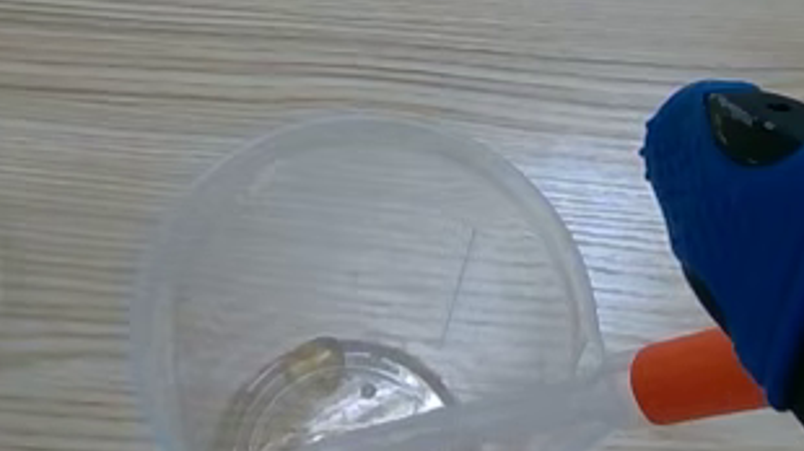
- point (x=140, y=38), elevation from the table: 0 cm.
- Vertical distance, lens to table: 25 cm.
